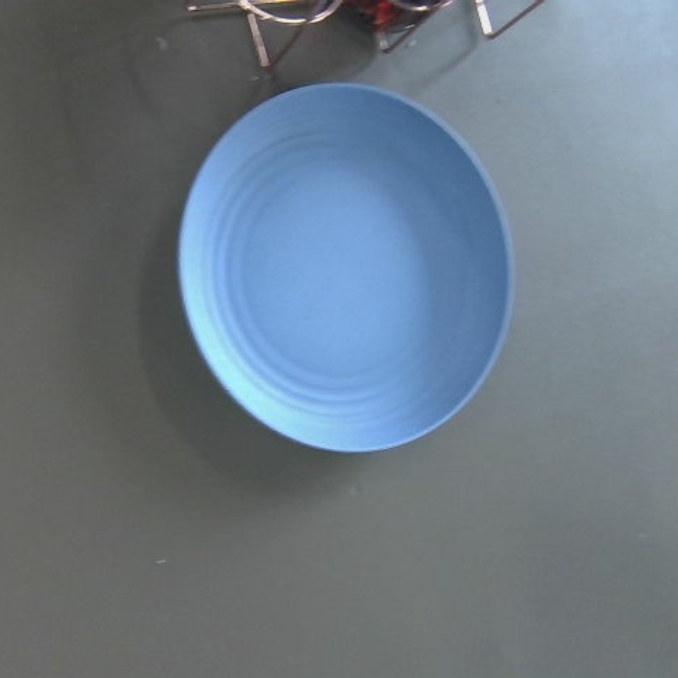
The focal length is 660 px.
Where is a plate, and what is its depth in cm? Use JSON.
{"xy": [345, 254], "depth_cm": 42.5}
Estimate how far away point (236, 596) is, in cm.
38.4
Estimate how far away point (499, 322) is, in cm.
42.8
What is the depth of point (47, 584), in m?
0.350
